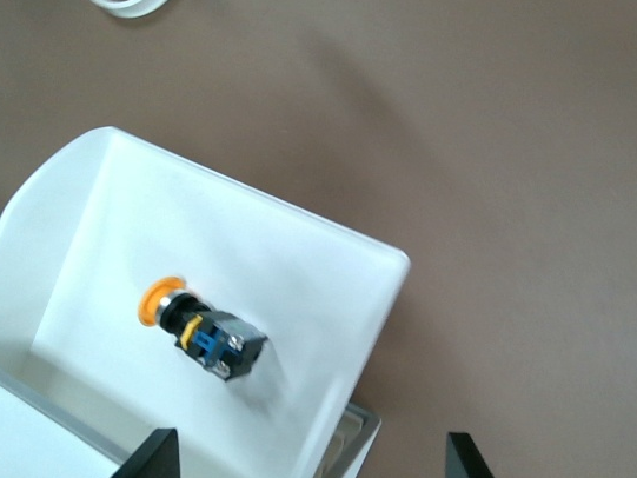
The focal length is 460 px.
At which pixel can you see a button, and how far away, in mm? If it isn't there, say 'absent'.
(x=204, y=334), 286 mm
